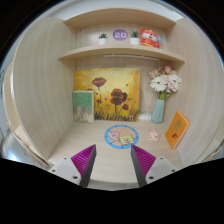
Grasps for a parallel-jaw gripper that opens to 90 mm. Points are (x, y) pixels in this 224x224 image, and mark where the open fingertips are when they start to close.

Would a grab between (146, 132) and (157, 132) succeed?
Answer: Yes

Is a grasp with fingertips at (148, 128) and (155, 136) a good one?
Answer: No

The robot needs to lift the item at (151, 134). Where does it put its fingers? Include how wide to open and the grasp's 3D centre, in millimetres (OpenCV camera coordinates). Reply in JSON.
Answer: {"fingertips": [[147, 136], [159, 136]], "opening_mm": 87, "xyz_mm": [269, 157, 502]}

